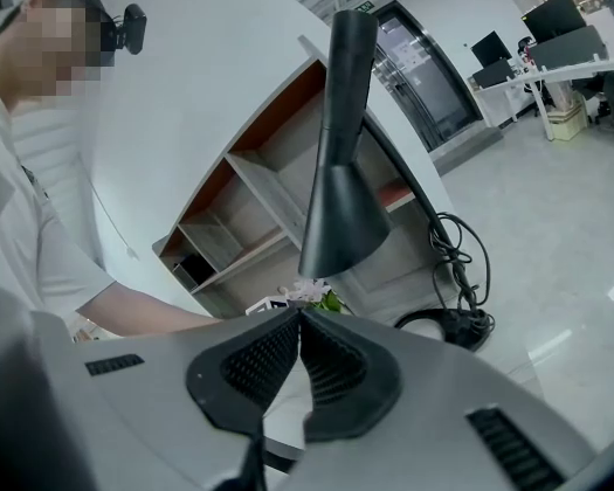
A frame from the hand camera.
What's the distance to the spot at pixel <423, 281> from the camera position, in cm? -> About 44.4 cm.
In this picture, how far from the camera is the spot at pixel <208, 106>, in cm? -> Close to 38.4 cm.
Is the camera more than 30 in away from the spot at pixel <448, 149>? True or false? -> true
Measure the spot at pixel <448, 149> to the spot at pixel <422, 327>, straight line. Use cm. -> About 280.6 cm, straight-line.
